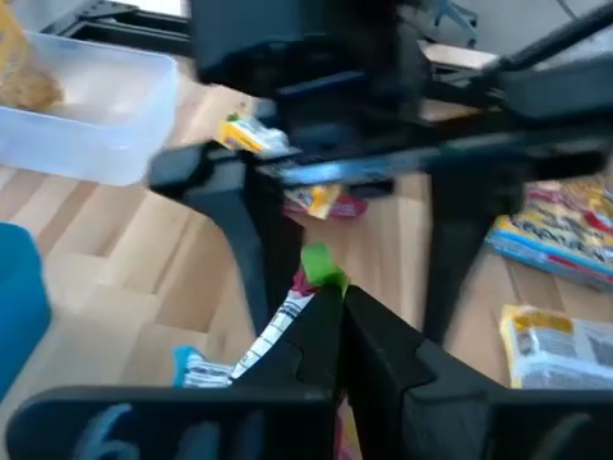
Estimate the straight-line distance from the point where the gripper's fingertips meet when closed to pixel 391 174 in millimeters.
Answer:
72

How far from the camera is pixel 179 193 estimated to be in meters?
0.178

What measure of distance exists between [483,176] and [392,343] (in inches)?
3.45

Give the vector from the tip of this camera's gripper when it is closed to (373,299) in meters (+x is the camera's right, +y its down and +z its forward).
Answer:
(0.005, -0.004, -0.014)

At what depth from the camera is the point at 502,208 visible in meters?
0.146

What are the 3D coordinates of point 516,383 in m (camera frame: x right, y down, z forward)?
(0.130, 0.095, 0.254)

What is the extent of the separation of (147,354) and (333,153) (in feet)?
0.598

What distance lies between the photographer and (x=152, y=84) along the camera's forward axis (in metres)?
0.434

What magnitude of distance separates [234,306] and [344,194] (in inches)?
4.98

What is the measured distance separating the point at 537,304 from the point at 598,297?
0.193ft

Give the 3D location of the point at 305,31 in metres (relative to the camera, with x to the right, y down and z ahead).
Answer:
(0.000, -0.052, 0.109)

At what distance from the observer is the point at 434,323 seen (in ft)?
0.442

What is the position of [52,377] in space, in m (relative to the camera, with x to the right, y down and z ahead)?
(-0.151, 0.088, 0.244)

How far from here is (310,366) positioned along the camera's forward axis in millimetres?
64

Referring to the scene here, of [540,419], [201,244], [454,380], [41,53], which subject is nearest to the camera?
[540,419]

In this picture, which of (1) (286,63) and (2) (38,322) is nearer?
(1) (286,63)

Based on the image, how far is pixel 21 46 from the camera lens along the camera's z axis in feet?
1.249

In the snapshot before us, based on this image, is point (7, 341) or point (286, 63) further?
point (7, 341)

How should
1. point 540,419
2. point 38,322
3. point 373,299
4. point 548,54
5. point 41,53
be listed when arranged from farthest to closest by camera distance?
point 548,54
point 41,53
point 38,322
point 373,299
point 540,419

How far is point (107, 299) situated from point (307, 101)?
21.4cm

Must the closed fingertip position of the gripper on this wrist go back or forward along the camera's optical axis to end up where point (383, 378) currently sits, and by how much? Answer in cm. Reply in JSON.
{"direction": "back", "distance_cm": 4.1}

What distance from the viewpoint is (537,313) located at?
276mm

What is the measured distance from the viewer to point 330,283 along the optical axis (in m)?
0.105

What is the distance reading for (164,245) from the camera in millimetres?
322

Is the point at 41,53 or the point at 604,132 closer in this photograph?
the point at 604,132

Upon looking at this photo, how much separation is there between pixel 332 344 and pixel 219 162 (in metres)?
0.122

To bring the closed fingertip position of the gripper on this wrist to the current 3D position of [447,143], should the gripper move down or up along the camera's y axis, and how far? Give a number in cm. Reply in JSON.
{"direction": "up", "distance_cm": 4.9}
